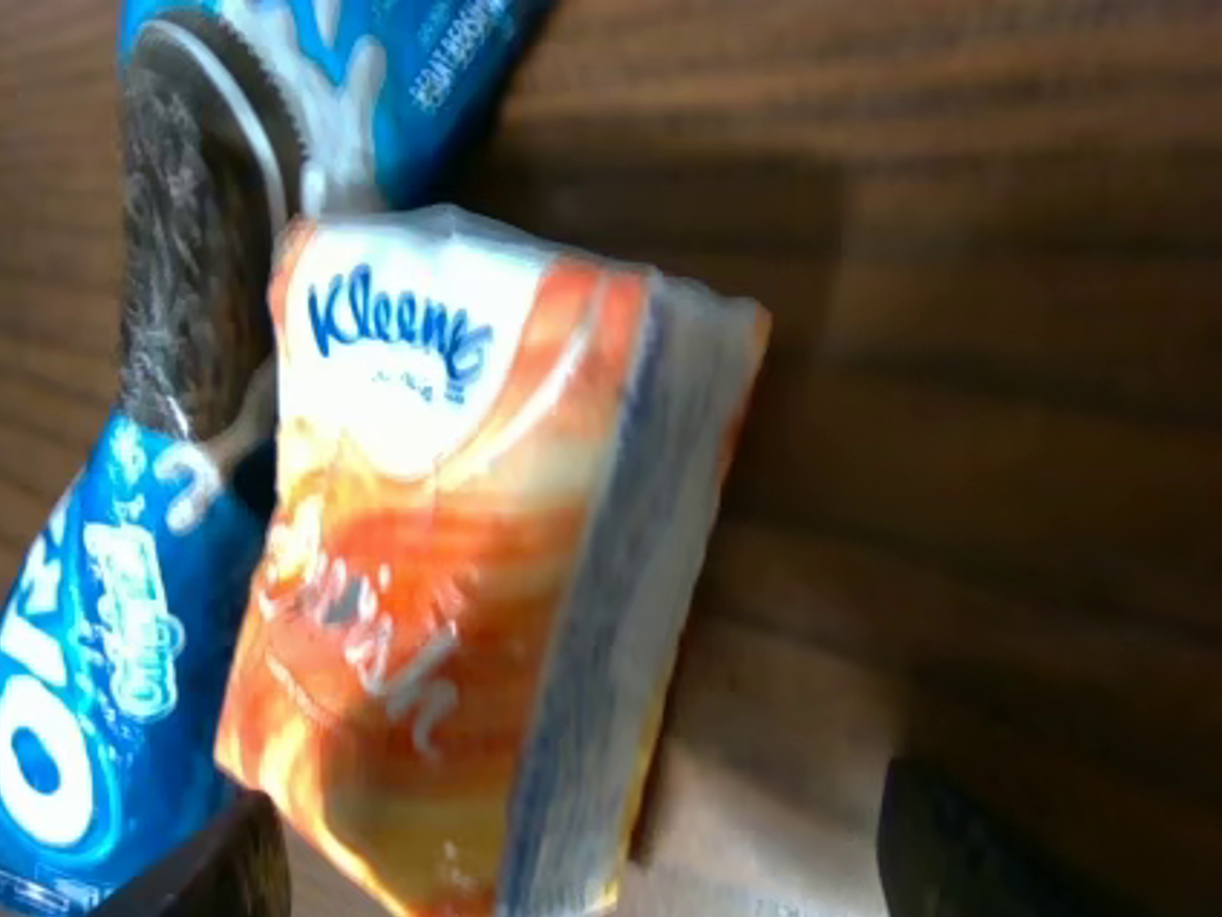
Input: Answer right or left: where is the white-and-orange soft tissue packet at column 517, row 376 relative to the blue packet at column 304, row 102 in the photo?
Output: right
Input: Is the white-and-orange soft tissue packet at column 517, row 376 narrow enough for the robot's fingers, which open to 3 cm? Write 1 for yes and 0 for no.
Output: 0
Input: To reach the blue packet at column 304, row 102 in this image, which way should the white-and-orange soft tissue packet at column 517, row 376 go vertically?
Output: up
